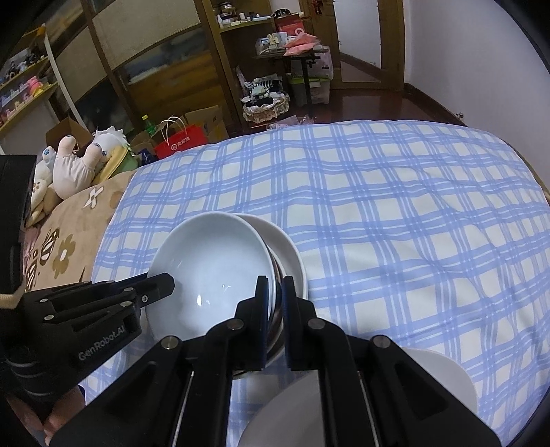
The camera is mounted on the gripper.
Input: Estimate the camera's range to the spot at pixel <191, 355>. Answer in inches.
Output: Roughly 2.5 inches from the viewpoint.
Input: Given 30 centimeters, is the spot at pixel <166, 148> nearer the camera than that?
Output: No.
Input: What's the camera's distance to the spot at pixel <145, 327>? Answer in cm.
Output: Approximately 18.9 centimeters.
